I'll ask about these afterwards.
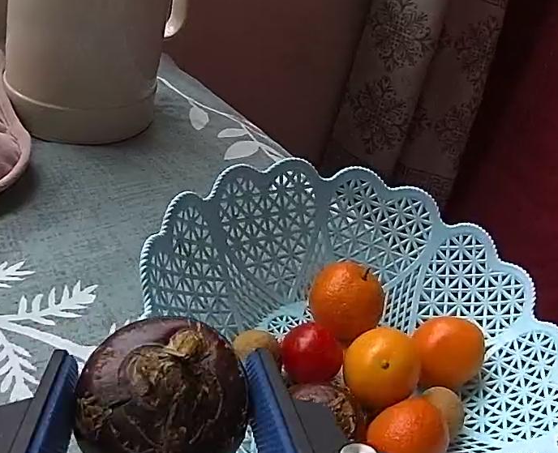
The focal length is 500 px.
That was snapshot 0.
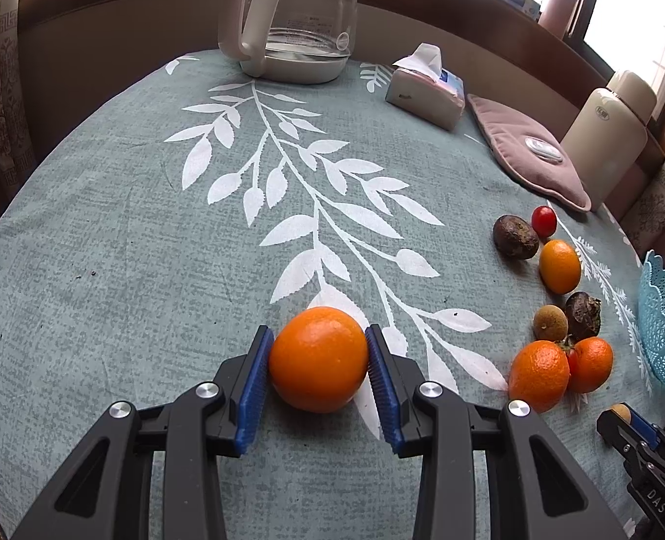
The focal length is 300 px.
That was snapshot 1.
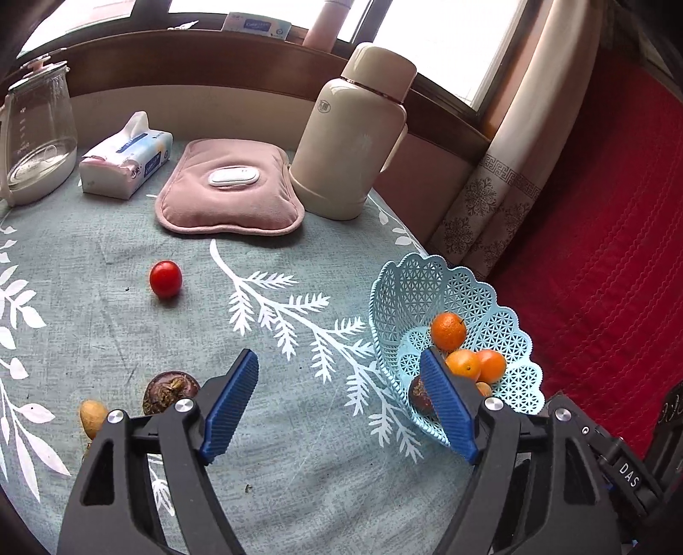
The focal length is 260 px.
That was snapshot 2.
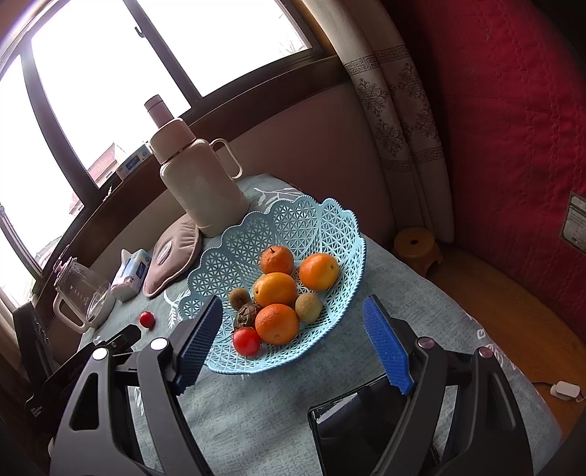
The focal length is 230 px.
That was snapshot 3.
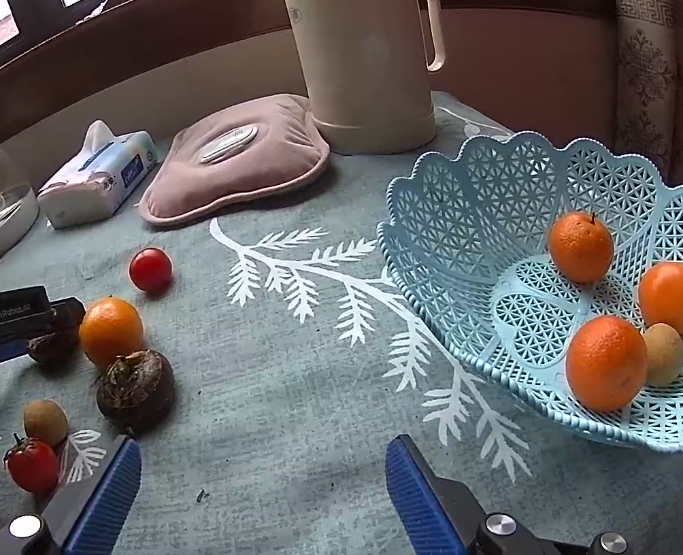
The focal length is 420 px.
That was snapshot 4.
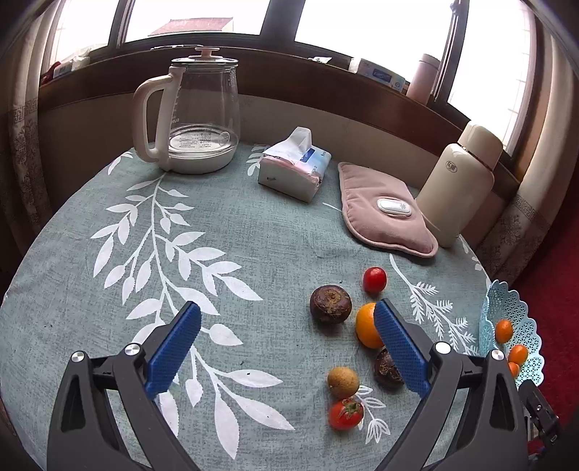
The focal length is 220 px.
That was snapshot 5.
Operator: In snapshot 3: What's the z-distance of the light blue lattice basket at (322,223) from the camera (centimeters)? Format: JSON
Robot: {"result_cm": 25.8}
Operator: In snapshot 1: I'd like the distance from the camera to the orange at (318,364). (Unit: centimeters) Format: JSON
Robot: {"result_cm": 9.6}
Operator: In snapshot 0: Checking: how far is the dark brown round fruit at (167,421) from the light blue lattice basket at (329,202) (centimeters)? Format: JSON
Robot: {"result_cm": 21.1}
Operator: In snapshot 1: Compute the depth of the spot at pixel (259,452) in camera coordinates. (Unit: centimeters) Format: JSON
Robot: {"result_cm": 9.8}
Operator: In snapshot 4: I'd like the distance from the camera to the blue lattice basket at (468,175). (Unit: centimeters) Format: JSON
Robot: {"result_cm": 24.4}
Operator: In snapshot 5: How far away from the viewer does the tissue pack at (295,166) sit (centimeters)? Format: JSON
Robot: {"result_cm": 31.6}
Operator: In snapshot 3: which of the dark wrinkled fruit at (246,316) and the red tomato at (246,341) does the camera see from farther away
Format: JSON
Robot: {"result": "dark wrinkled fruit"}
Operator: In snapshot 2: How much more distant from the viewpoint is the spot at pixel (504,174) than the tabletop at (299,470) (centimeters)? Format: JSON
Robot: {"result_cm": 52.9}
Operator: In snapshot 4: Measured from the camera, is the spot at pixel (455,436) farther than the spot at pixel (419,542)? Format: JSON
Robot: {"result": true}
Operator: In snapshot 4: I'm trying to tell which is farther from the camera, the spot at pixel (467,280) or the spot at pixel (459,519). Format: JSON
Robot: {"result": "spot at pixel (467,280)"}
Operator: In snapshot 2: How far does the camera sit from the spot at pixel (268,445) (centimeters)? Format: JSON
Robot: {"result_cm": 14.3}
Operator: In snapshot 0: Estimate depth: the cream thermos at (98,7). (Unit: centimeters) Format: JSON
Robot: {"result_cm": 29.3}
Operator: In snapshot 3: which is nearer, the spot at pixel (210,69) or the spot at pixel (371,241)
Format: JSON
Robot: {"result": "spot at pixel (371,241)"}
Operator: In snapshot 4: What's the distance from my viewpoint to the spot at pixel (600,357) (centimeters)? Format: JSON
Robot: {"result_cm": 13.9}
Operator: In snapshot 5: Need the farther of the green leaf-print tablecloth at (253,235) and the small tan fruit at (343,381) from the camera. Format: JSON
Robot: {"result": "green leaf-print tablecloth"}
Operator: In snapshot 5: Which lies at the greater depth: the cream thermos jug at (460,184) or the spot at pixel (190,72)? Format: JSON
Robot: {"result": "cream thermos jug at (460,184)"}
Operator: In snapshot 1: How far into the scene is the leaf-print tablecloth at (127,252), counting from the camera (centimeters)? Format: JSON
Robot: {"result_cm": 12.8}
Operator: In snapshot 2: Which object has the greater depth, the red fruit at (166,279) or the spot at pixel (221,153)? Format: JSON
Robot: {"result": "spot at pixel (221,153)"}
